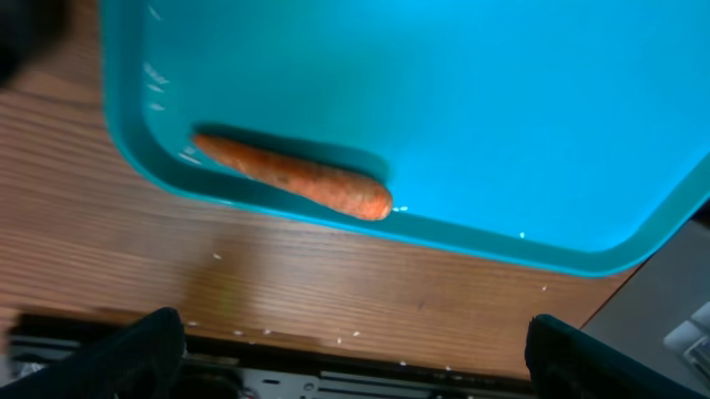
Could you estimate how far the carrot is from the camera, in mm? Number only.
223
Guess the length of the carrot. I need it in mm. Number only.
124
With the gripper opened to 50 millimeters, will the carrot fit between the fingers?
Yes.
